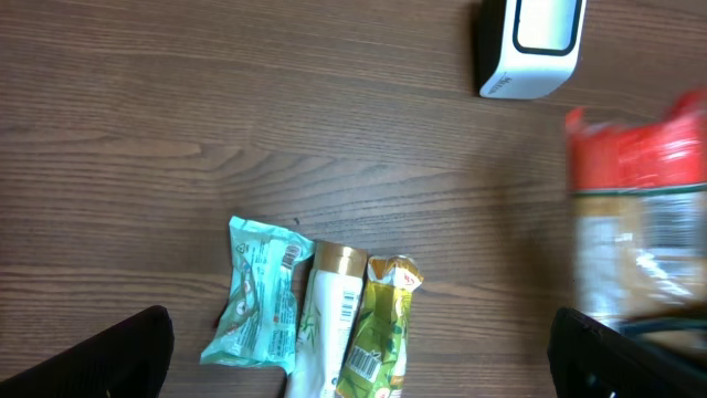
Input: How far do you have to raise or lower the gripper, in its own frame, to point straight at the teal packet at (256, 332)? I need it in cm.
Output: down by 16.3 cm
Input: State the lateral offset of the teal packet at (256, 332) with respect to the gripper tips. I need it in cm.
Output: left by 8.4 cm
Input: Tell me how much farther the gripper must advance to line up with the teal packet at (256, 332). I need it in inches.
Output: 6.0 in
